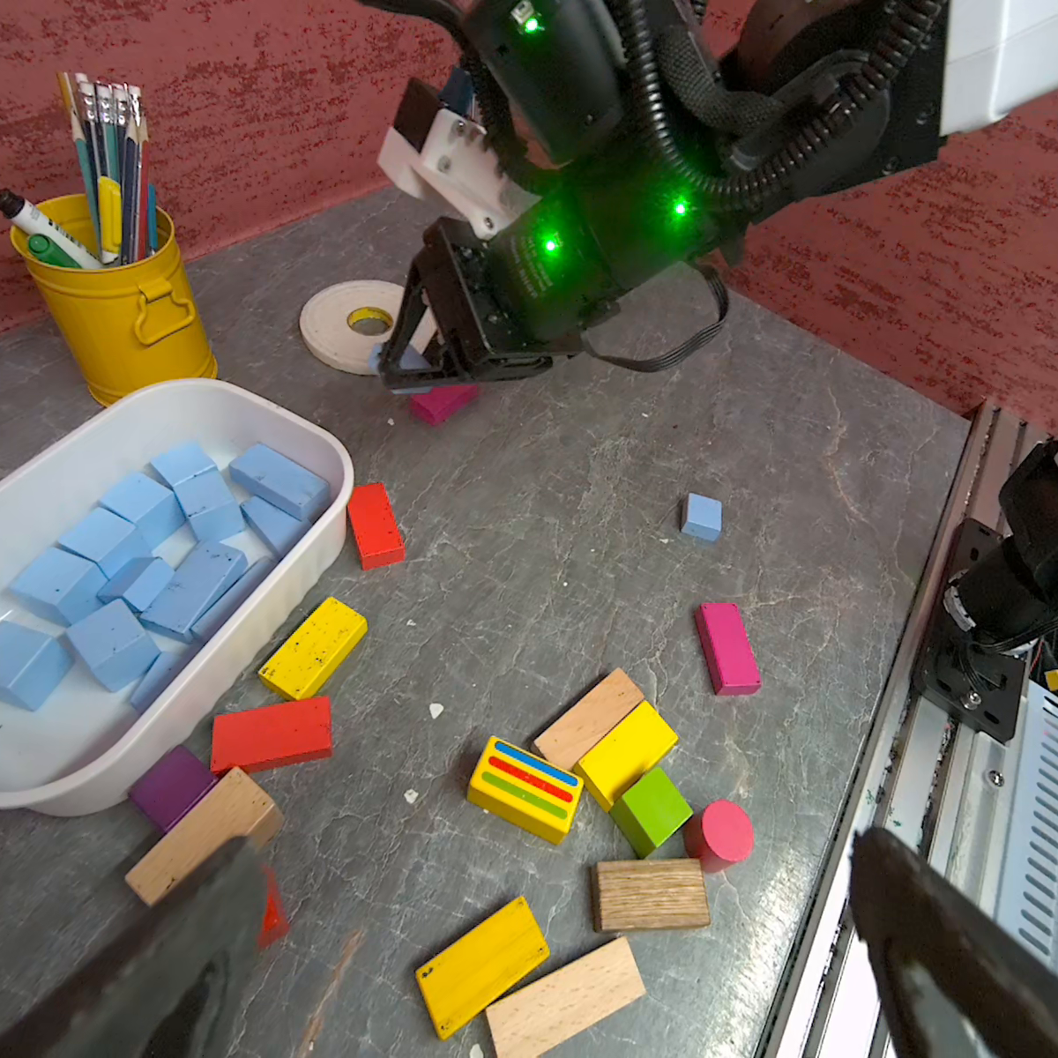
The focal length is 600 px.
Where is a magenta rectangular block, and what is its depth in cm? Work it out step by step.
Position in the image: (725, 641)
Opposite edges: (714, 604), (741, 695)
Apparent size = sqrt((741 - 714)^2 + (695 - 604)^2) = 95 px
True size ≈ 6.2 cm
Distance = focal length * true size / apparent size = 600 * 6.2 / 95 = 39.2 cm
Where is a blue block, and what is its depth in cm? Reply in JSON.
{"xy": [19, 663], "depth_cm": 31.3}
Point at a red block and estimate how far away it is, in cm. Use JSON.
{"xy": [272, 736], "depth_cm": 33.0}
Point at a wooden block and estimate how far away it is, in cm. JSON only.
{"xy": [595, 986], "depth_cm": 28.8}
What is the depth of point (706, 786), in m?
0.37
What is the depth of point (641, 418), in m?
0.56
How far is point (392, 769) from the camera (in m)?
0.34
